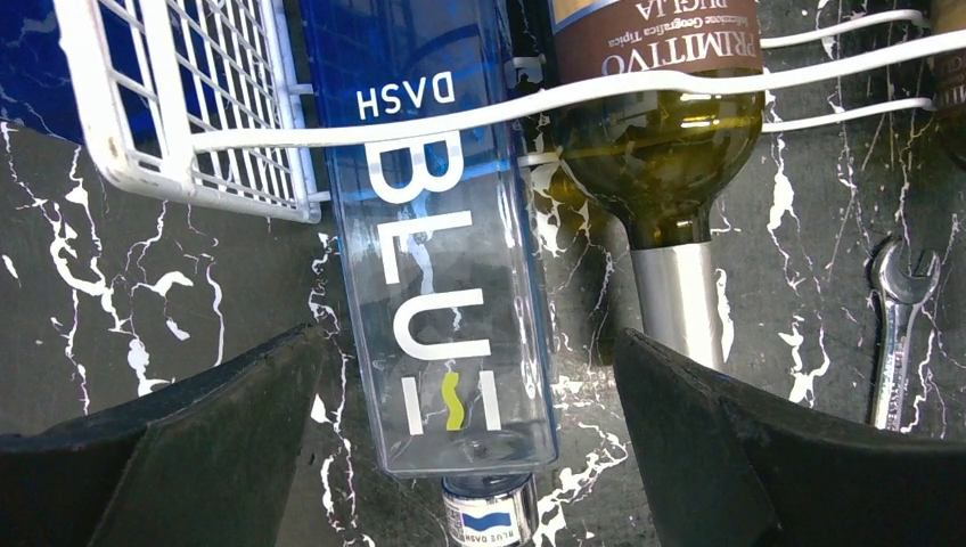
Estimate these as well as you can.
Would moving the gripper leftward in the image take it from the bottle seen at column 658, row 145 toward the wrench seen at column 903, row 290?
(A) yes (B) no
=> (B) no
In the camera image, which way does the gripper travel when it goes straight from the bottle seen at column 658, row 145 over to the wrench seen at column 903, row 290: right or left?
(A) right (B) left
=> (A) right
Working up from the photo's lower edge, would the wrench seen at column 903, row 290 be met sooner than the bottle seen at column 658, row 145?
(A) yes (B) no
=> (A) yes
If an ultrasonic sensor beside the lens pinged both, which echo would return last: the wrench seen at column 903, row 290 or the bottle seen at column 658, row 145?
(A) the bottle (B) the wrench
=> (B) the wrench
